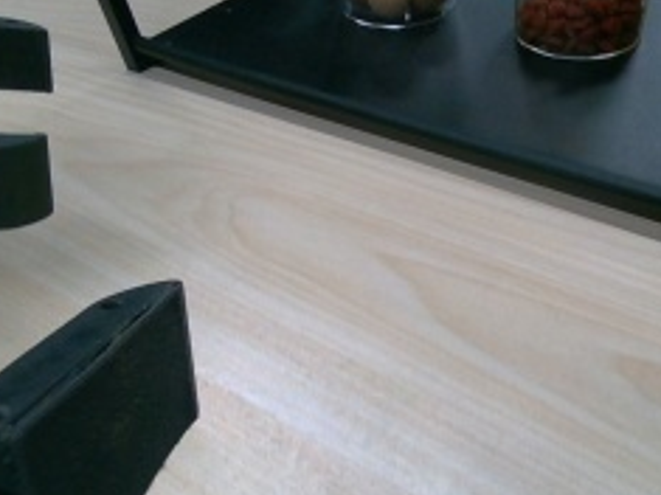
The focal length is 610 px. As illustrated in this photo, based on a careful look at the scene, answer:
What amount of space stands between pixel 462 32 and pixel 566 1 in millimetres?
63

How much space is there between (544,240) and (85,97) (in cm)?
24.8

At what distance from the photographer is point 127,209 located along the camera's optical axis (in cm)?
25.8

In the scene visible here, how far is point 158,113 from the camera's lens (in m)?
0.313

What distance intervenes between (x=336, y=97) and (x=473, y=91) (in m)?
0.063

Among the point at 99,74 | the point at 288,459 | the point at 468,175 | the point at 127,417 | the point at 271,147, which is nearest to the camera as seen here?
the point at 127,417

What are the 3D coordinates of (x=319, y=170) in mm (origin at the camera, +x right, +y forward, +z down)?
(-4, 260, -32)

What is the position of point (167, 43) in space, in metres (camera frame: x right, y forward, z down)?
(-0.083, 0.336, -0.106)

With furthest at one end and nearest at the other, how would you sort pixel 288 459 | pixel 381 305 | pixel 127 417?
1. pixel 381 305
2. pixel 288 459
3. pixel 127 417

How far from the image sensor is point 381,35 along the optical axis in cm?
32.9

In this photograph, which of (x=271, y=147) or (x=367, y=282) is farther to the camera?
(x=271, y=147)

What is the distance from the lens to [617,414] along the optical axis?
0.514 feet

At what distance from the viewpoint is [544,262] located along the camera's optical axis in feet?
0.663

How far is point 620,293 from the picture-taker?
0.612 ft

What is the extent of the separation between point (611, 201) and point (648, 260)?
0.030 metres

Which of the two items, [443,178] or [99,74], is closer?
[443,178]

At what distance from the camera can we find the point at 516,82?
0.905 ft

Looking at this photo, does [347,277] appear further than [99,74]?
No

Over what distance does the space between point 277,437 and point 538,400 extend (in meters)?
0.073

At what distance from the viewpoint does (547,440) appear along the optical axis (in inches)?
6.11

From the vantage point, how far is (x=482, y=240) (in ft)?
0.703

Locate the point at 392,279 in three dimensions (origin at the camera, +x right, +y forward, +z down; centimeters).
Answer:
(2.2, 20.7, 1.1)

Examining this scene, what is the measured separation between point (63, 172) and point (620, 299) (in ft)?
0.770
